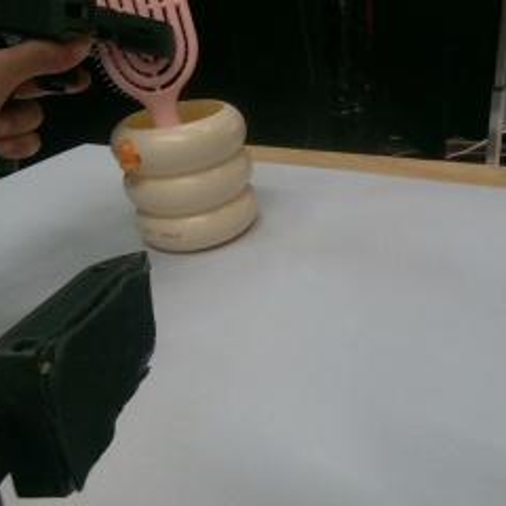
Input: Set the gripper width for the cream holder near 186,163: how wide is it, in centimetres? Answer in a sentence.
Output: The real-world width of the cream holder near 186,163 is close to 9.7 cm.
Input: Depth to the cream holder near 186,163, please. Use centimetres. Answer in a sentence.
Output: From the lens, the cream holder near 186,163 is about 32.2 cm away.
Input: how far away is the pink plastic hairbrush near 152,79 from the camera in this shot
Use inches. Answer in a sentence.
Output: The pink plastic hairbrush near 152,79 is at a depth of 12.6 in.
